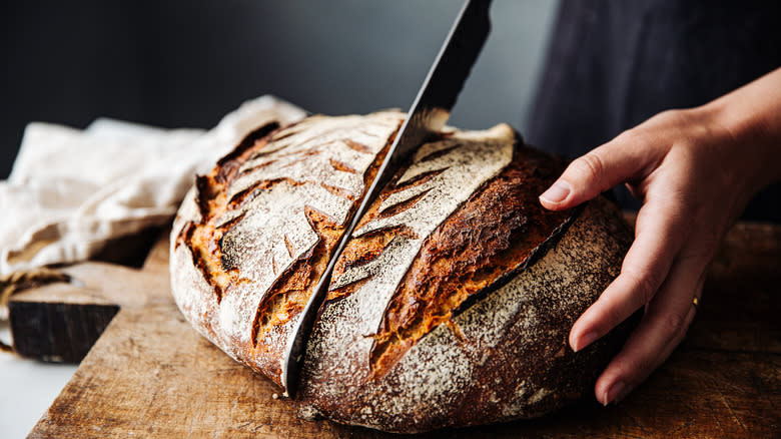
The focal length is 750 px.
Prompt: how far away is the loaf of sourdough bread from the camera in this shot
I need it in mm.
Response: 427

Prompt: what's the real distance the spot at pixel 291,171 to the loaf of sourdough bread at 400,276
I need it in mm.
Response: 113

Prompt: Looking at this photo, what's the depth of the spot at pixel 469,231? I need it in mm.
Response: 442

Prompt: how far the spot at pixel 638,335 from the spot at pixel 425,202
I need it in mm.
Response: 156

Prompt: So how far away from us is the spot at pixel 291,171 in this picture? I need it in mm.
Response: 490

